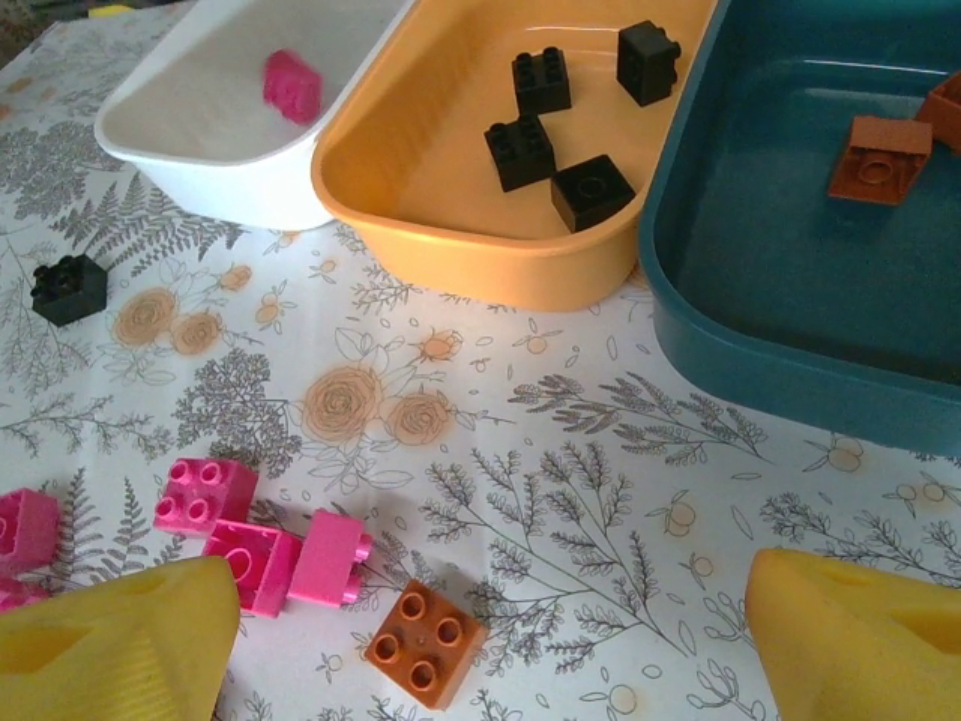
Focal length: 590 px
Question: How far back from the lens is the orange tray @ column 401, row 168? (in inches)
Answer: ~13.2 inches

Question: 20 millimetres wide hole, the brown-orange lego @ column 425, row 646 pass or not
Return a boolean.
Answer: false

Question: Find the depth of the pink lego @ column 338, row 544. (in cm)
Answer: ~21.7 centimetres

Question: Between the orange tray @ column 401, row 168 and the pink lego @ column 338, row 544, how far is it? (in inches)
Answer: ~8.4 inches

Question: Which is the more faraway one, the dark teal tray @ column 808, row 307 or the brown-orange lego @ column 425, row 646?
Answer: the dark teal tray

